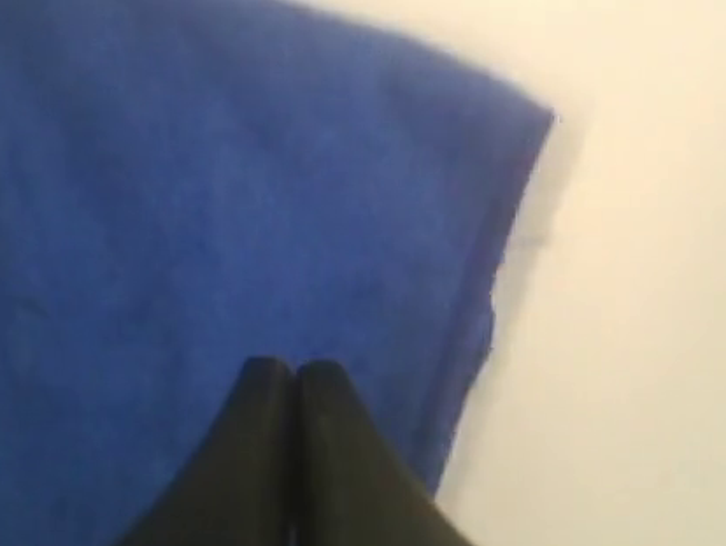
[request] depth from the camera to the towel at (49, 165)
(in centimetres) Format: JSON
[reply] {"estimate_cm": 16.5}
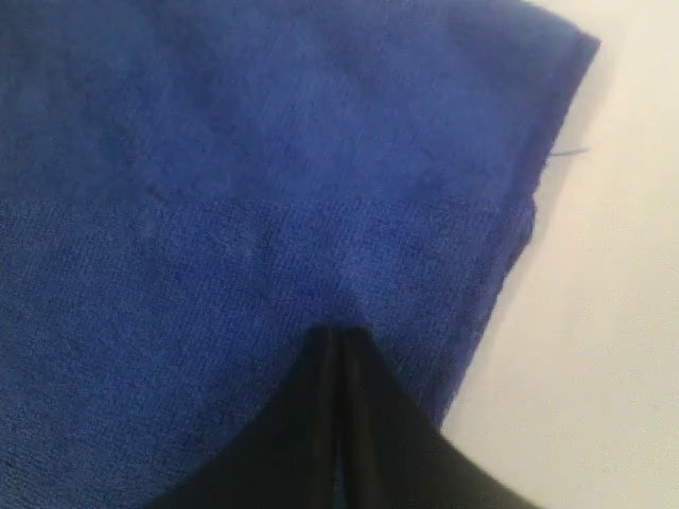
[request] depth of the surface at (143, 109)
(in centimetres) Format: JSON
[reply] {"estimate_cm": 12.3}
